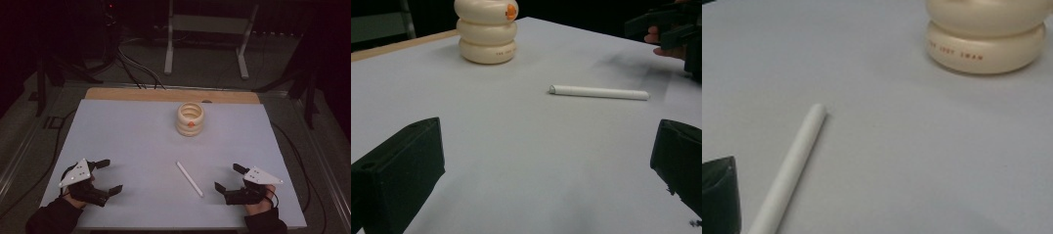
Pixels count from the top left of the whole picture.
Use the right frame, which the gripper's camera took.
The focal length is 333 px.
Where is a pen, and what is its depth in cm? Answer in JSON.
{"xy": [778, 197], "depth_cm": 18.4}
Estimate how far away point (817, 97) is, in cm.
28.1
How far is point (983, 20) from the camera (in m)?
0.246
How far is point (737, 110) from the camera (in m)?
0.274
